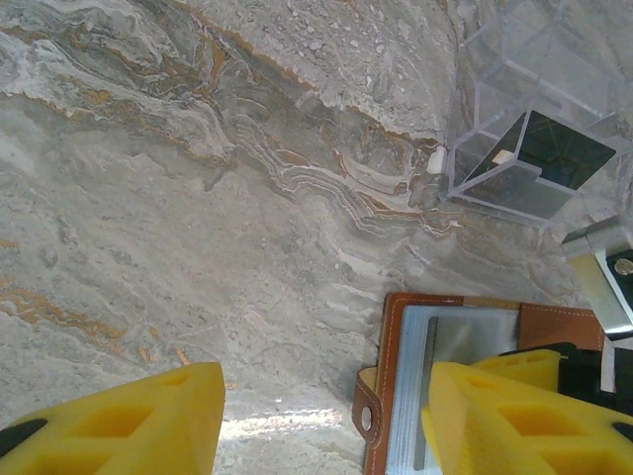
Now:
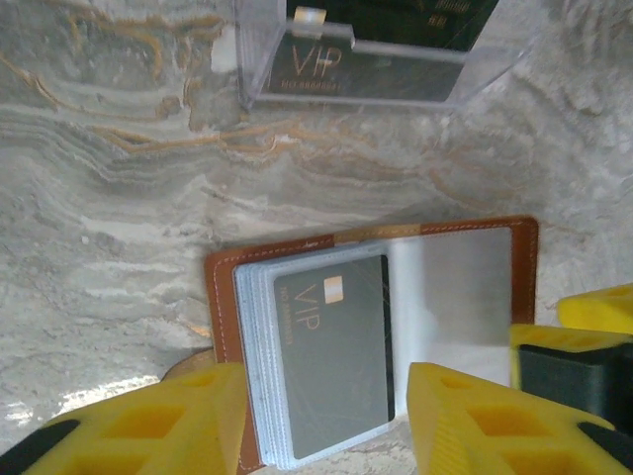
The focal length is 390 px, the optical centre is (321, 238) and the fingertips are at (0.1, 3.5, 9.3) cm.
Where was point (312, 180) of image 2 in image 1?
[464, 255]
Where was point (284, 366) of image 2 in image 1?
[420, 389]
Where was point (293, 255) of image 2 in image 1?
[440, 306]
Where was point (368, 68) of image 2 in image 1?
[521, 190]
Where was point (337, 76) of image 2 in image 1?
[502, 191]
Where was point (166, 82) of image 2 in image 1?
[403, 173]
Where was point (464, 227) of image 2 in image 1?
[547, 310]
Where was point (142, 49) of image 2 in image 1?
[396, 151]
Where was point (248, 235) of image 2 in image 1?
[423, 284]
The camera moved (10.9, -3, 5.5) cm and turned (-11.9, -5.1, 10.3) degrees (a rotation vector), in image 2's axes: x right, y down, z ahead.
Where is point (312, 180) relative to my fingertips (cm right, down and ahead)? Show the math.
Match in image 1: (464, 255)
Lens distortion: small
Without the rotation = (464, 255) rotated by (11.9, 5.1, -10.3) degrees = (501, 142)
Parallax in x = 501 - 312 = 189 px
Pixels from centre = 501 - 321 = 180 px
Depth = (focal length × move right - pixels from centre × move ahead) / parallax = (390 × 10.9 - 180 × 5.5) / 189 = (4251 - 990) / 189 = 3261 / 189 = 17.3 cm
Right of the camera = (x - centre x) × depth / focal length = (312 - 321) × 17.3 / 390 = -0.4 cm
Down from the camera = (y - centre y) × depth / focal length = (180 - 238) × 17.3 / 390 = -2.6 cm
Offset = (right, down, depth) - fingertips = (-0.4, -2.6, 17.3) - (0.1, 3.5, 9.3) = (-0.5, -6.1, 8.0) cm
Between the fingers? no
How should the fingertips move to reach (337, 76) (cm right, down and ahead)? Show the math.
Match in image 1: (502, 191)
Lens distortion: small
Without the rotation = (502, 191) rotated by (11.9, 5.1, -10.3) degrees = (538, 62)
Parallax in x = 538 - 337 = 201 px
Pixels from centre = 538 - 321 = 217 px
Depth = (focal length × move right - pixels from centre × move ahead) / parallax = (390 × 10.9 - 217 × 5.5) / 201 = (4251 - 1193.5) / 201 = 3057.5 / 201 = 15.2 cm
Right of the camera = (x - centre x) × depth / focal length = (337 - 321) × 15.2 / 390 = 0.6 cm
Down from the camera = (y - centre y) × depth / focal length = (76 - 238) × 15.2 / 390 = -6.3 cm
Offset = (right, down, depth) - fingertips = (0.6, -6.3, 15.2) - (0.1, 3.5, 9.3) = (0.5, -9.8, 5.9) cm
Between the fingers? no
